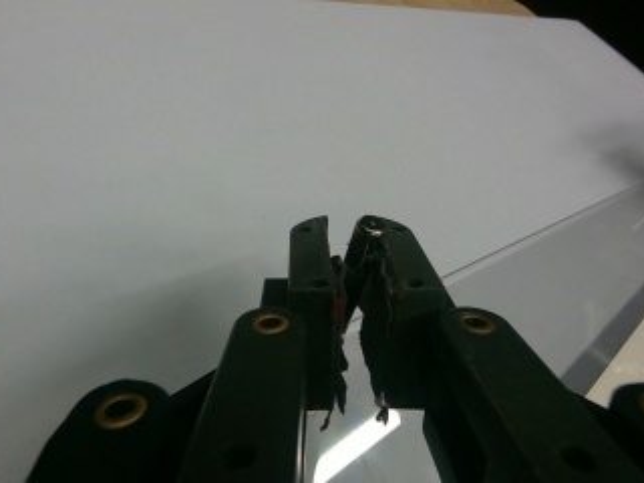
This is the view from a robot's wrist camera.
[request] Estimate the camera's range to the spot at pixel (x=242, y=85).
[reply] About 21.2cm.
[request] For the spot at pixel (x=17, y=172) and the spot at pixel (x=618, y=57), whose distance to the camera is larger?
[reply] The spot at pixel (x=618, y=57).
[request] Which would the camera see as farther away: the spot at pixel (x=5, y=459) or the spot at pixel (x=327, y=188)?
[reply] The spot at pixel (x=327, y=188).
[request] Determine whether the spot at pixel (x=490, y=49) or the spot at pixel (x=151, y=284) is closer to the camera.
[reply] The spot at pixel (x=151, y=284).
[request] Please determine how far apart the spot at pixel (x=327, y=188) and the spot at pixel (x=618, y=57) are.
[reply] About 48.4cm.
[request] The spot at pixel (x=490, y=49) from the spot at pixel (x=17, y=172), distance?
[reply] About 35.4cm.
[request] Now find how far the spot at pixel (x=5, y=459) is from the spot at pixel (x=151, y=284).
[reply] About 5.6cm.
